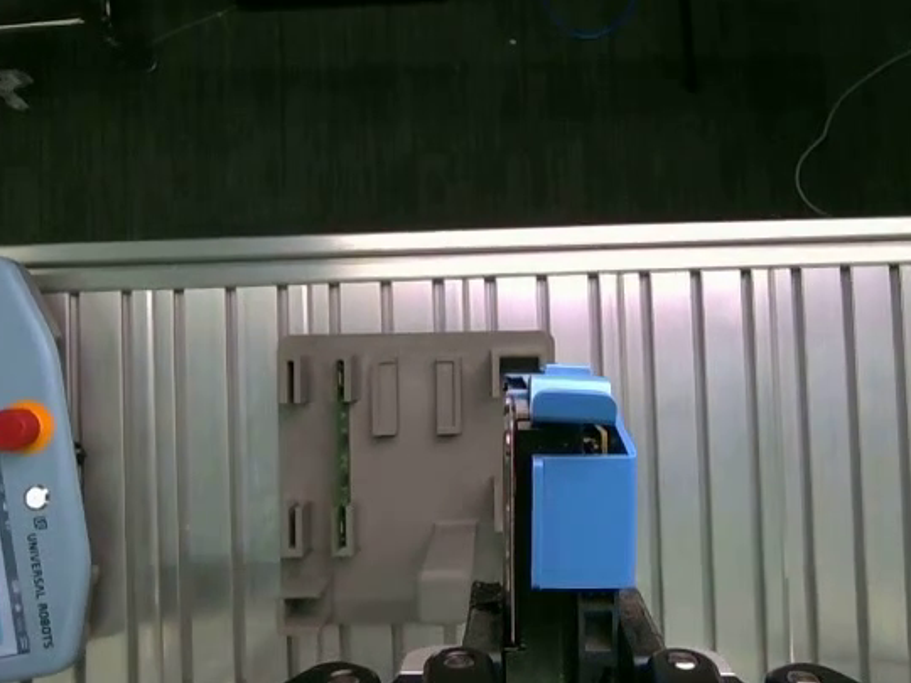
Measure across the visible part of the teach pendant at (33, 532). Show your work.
Real span ≈ 27.1 cm
Opposite edges: (33, 287), (33, 677)
Apparent span = 677 − 287 = 390 px
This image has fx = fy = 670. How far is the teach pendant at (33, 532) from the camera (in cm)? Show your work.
Depth = focal length × real span / apparent span = 670 × 27.1 / 390 = 46.6 cm
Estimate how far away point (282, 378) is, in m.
0.476
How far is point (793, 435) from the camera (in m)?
0.516
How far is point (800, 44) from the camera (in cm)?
136.0
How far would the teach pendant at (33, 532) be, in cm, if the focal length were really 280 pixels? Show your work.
Depth = focal length × real span / apparent span = 280 × 27.1 / 390 = 19.5 cm
